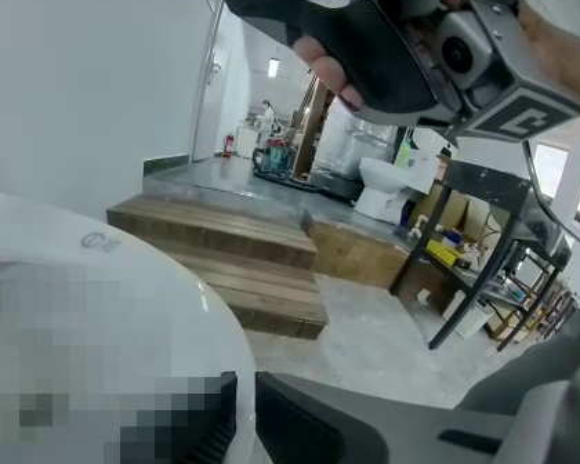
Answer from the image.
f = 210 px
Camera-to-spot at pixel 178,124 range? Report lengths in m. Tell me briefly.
Close to 1.42 metres.

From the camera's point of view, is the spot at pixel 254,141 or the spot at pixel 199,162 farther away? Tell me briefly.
Looks like the spot at pixel 254,141.

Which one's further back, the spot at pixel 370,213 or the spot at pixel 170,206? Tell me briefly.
The spot at pixel 370,213 lies farther out.

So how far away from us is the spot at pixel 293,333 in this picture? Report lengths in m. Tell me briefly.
I'd say 0.70 metres.

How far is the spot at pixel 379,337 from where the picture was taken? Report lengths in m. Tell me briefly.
It's 0.86 metres away.

